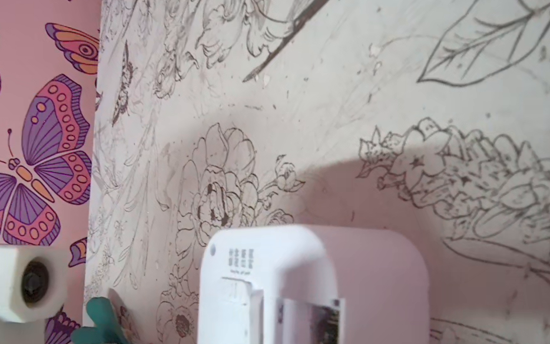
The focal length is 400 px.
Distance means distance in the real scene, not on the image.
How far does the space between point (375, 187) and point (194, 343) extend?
167mm

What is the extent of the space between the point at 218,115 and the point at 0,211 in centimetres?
47.0

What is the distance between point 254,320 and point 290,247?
22 mm

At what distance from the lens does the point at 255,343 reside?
109mm

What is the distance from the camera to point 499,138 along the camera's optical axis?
12.1cm

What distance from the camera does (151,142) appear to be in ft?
1.179

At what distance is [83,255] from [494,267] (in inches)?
24.61

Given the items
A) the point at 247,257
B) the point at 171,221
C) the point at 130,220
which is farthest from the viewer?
the point at 130,220

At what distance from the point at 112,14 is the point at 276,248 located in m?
0.500

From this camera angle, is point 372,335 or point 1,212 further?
point 1,212

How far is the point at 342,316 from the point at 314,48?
0.127 m

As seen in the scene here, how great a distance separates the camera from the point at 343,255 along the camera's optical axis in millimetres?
107

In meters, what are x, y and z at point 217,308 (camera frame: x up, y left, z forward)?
(-0.048, 0.021, 0.141)

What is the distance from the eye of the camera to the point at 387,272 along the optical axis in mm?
115

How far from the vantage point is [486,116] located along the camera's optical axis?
12.5 centimetres

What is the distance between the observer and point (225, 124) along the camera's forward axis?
0.827 feet

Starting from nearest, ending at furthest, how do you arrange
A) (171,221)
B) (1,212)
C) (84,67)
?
1. (171,221)
2. (1,212)
3. (84,67)

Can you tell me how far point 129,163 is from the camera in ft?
1.334

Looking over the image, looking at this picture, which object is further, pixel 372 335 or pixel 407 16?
pixel 407 16

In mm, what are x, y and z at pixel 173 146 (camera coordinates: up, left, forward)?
(17, 81, 316)

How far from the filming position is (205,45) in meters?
0.290

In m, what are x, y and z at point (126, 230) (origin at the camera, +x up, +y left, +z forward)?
(-0.056, 0.153, 0.393)

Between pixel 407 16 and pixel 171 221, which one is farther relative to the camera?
pixel 171 221
